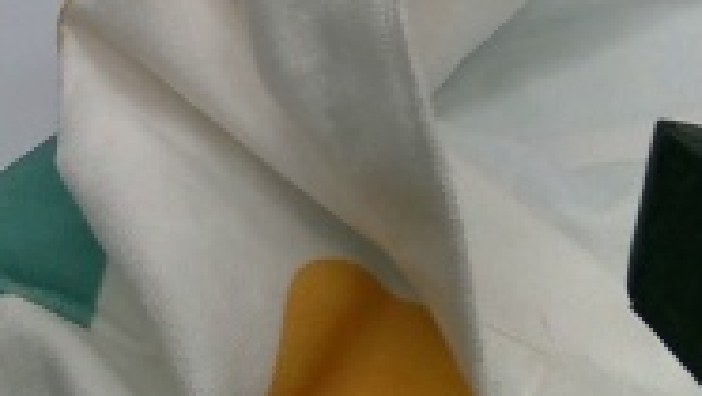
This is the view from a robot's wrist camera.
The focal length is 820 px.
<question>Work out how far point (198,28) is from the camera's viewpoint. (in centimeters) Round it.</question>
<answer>Somewhere near 17 cm.</answer>
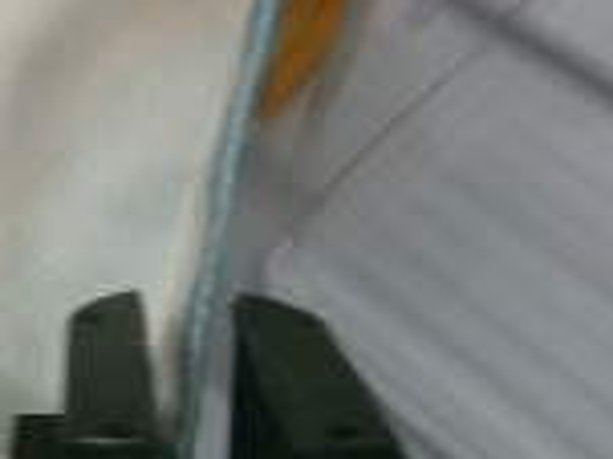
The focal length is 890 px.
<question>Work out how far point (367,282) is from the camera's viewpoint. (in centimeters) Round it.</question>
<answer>Somewhere near 17 cm.</answer>
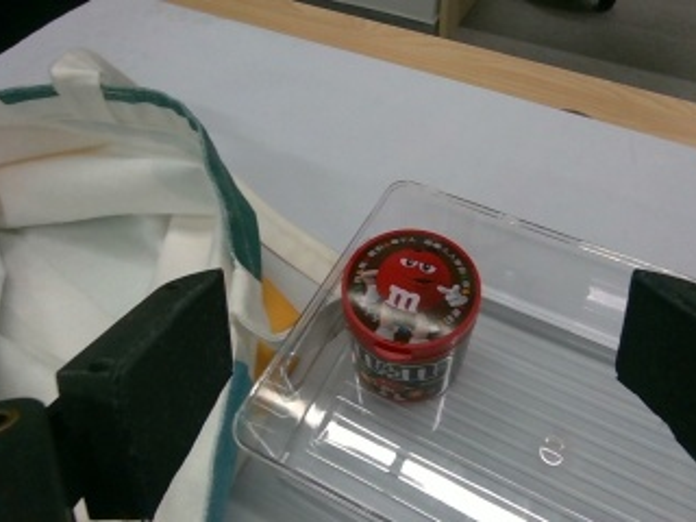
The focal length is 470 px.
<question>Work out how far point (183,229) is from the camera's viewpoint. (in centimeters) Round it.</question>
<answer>Somewhere near 30 cm.</answer>
